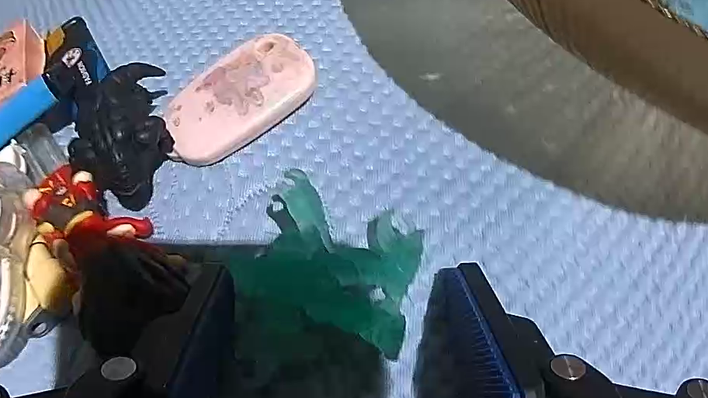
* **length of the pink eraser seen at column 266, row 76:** 5.4 centimeters
